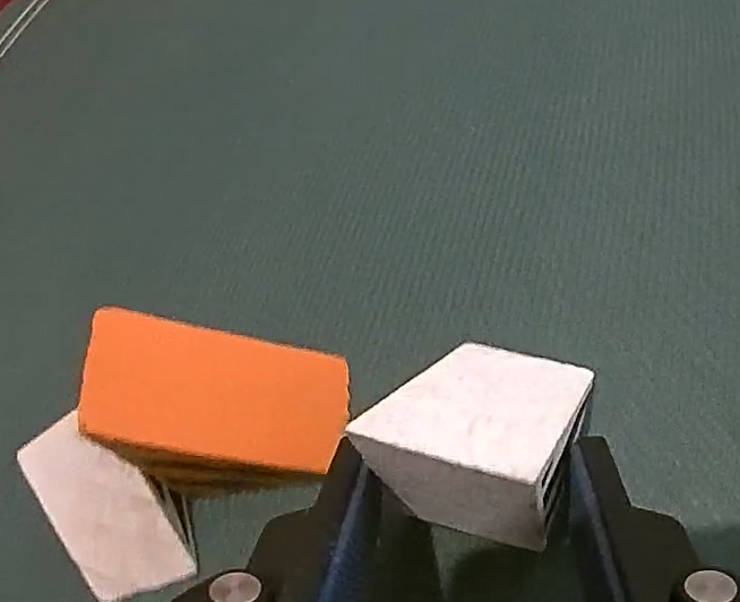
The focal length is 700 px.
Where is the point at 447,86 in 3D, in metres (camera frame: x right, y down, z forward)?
(0.023, -0.066, 0.206)

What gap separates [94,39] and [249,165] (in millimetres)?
171

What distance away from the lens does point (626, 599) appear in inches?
3.00

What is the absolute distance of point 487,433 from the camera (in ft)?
0.355

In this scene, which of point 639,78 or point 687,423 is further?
point 639,78

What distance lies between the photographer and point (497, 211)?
0.174 metres

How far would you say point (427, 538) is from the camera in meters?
0.134

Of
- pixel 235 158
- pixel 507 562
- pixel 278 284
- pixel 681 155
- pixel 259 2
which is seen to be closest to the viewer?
pixel 507 562

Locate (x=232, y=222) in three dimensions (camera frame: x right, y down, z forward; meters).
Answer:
(-0.041, -0.023, 0.204)

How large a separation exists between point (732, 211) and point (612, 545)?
10.1 centimetres

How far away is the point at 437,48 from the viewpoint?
0.219m

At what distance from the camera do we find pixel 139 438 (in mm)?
132

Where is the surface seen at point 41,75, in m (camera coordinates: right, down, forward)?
(-0.174, -0.113, 0.320)

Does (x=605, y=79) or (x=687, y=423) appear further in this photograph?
(x=605, y=79)

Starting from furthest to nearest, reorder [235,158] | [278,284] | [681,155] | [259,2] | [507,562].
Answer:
1. [259,2]
2. [235,158]
3. [278,284]
4. [681,155]
5. [507,562]

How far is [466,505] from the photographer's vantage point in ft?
0.379

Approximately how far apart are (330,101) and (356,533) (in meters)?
0.157

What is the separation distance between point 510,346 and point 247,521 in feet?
0.232

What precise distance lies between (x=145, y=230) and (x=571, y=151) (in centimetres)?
13.4

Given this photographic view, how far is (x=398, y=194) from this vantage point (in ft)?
0.615

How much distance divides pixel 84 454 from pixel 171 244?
3.28 inches

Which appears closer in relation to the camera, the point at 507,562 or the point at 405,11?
the point at 507,562

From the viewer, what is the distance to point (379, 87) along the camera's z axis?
21.7cm
